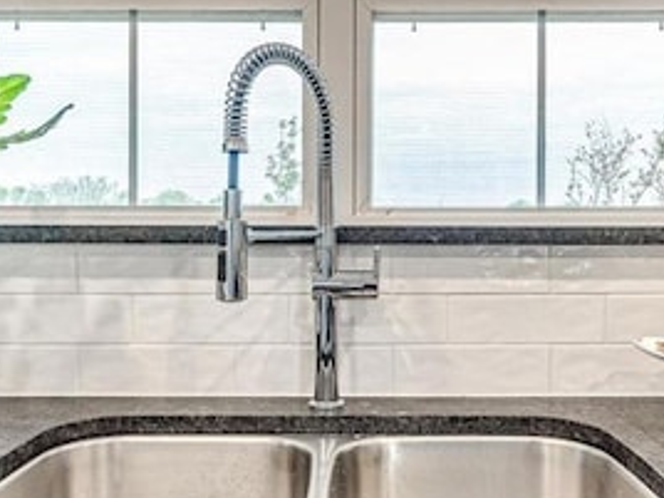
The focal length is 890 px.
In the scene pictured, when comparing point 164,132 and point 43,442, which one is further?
point 164,132

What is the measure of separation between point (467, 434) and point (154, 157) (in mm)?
746

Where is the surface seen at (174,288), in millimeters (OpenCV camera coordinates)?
(-242, 61, 1370)

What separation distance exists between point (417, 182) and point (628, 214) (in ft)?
1.22

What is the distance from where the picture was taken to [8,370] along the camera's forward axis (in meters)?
1.36

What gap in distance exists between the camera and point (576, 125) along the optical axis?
61.7 inches

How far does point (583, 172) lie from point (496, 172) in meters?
0.15

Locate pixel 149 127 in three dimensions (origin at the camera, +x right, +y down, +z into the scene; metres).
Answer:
(-0.32, -0.22, 1.59)

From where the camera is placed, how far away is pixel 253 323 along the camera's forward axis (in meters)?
1.36

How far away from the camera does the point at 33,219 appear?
1.56 m

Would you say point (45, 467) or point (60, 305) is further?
point (60, 305)

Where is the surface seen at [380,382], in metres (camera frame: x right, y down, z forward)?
(0.07, 0.21, 1.36)

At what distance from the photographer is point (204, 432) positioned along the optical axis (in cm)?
124

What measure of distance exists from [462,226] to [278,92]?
42cm

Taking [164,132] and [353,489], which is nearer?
[353,489]

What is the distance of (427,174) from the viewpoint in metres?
1.57

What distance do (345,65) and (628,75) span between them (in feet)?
1.65

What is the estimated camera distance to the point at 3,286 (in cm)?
137

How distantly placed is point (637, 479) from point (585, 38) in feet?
2.77

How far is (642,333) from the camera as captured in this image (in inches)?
53.0

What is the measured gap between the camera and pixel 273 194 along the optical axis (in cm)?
156
